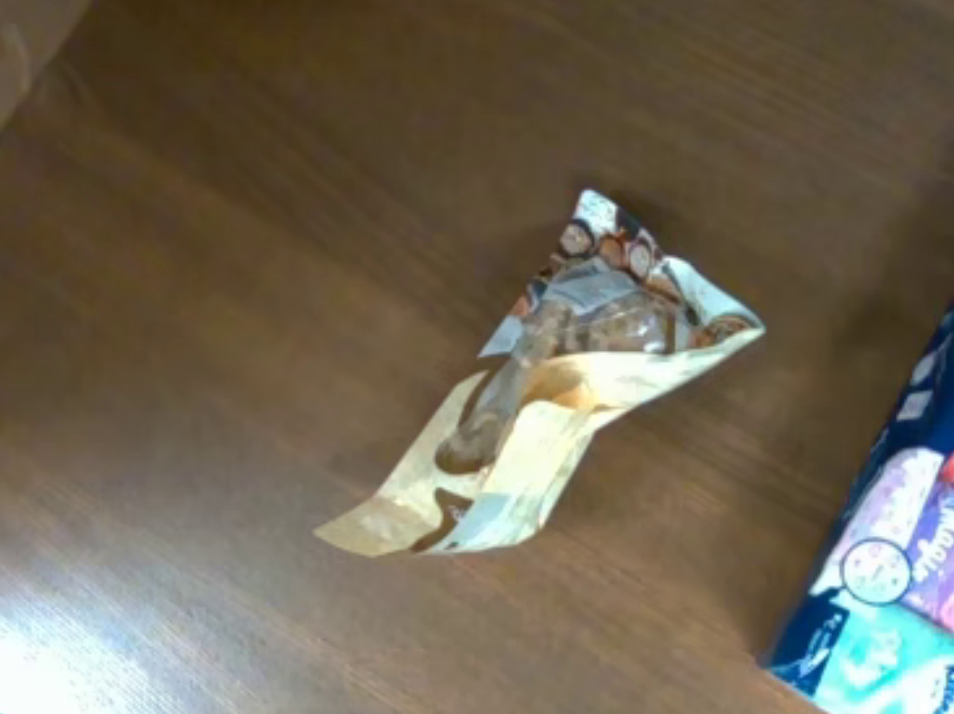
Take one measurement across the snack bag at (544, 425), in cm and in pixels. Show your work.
Actual size ≈ 16.7 cm
Edge pixels: (447, 550), (675, 259)
Size in pixels = √((675 − 447)² + (550 − 259)²) = 370 px
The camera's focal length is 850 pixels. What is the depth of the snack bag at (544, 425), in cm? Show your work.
Distance from the camera = focal length × actual size ÷ size in pixels = 850 × 16.7 ÷ 370 = 38.4 cm
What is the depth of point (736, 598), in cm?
40.6
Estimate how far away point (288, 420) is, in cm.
45.2
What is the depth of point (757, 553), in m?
0.407
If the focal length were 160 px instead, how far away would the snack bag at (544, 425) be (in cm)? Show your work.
Distance from the camera = focal length × actual size ÷ size in pixels = 160 × 16.7 ÷ 370 = 7.2 cm
